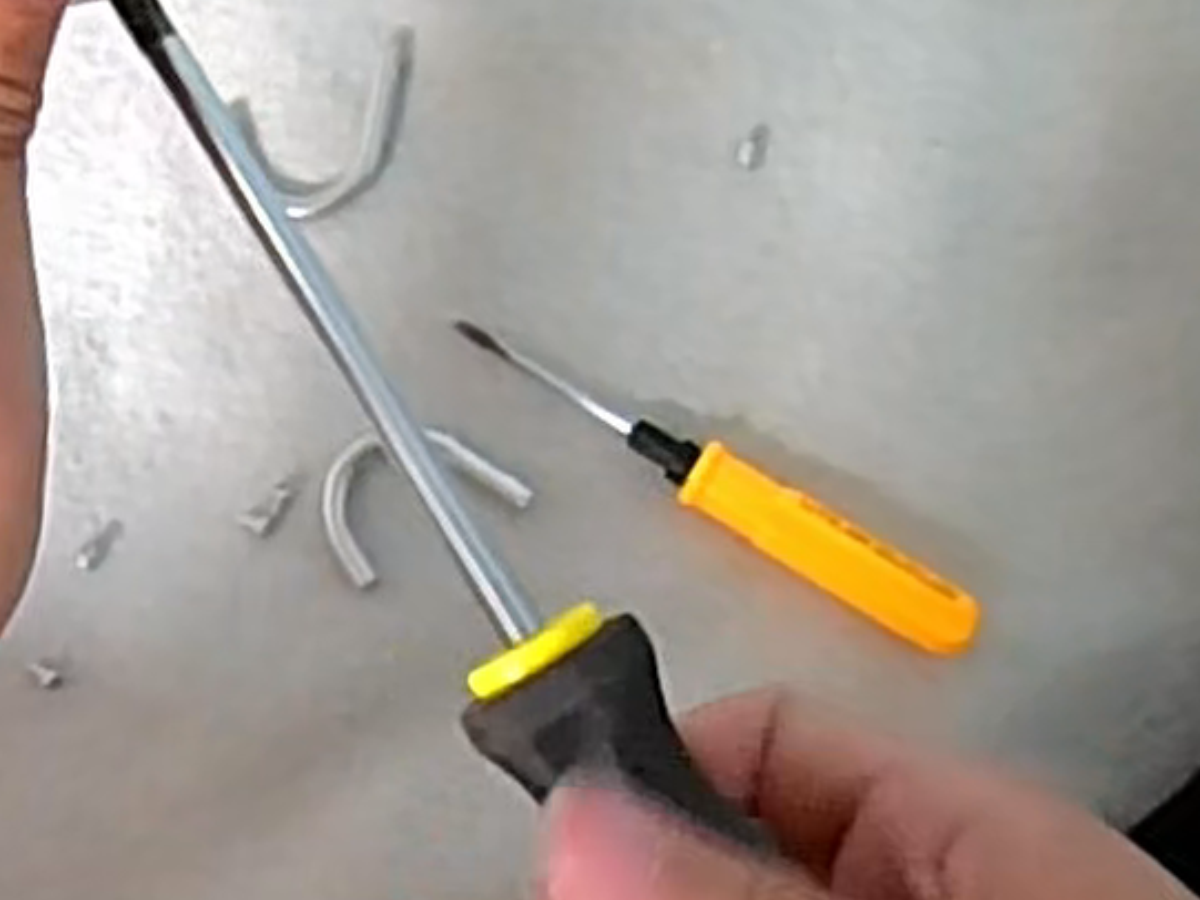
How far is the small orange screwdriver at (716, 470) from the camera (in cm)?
37.3
